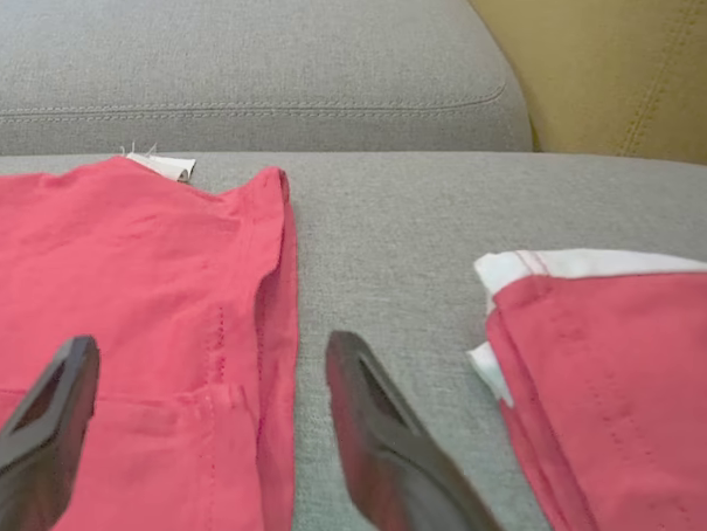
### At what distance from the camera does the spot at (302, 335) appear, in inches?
7.4

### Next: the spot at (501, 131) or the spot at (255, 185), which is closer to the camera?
spot at (255, 185)

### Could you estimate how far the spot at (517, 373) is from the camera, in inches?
6.6

